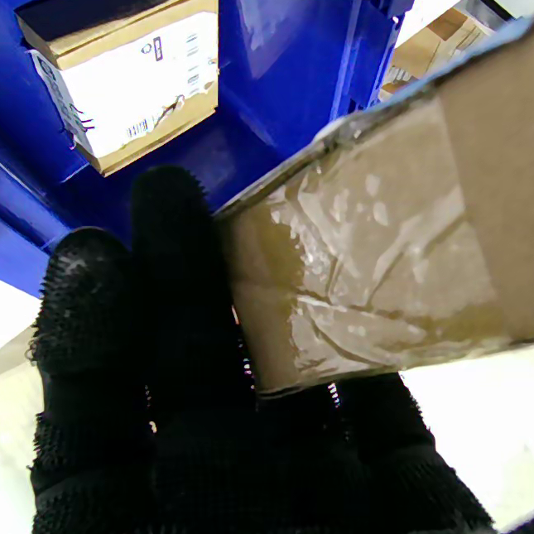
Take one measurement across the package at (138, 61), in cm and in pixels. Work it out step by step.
True span ≈ 11.0 cm
Opposite edges: (50, 95), (217, 31)
Span in pixels = √((217 − 50)² + (95 − 31)²) = 179 px
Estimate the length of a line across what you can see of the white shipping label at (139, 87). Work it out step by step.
True span ≈ 10.8 cm
Opposite edges: (57, 106), (217, 69)
Span in pixels = √((217 − 57)² + (106 − 69)²) = 164 px
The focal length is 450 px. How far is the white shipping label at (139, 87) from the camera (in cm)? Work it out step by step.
Distance from the camera = focal length × true span ÷ span in pixels = 450 × 10.8 ÷ 164 = 29.6 cm
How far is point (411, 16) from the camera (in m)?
0.614
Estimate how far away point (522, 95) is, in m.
0.068
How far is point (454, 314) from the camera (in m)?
0.081
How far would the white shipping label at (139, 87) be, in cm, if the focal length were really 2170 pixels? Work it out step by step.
Distance from the camera = focal length × true span ÷ span in pixels = 2170 × 10.8 ÷ 164 = 142.9 cm
